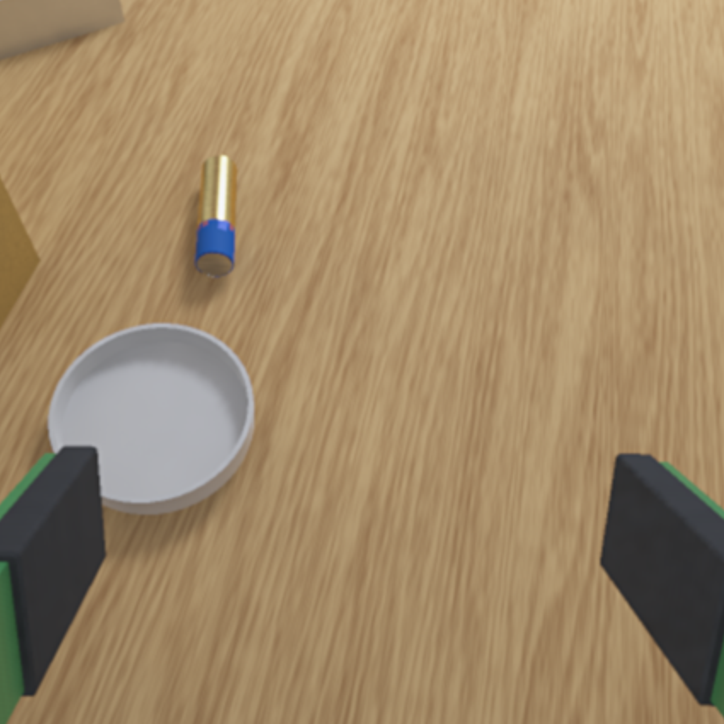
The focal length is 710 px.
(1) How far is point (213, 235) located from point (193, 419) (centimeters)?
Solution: 7 centimeters
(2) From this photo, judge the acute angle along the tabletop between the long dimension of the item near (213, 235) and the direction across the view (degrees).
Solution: 86°
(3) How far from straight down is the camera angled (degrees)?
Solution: 33°
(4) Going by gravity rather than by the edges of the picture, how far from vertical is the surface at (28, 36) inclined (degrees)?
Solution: 0°
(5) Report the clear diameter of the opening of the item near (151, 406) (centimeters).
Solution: 6 centimeters
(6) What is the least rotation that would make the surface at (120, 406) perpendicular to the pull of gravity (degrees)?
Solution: 0°
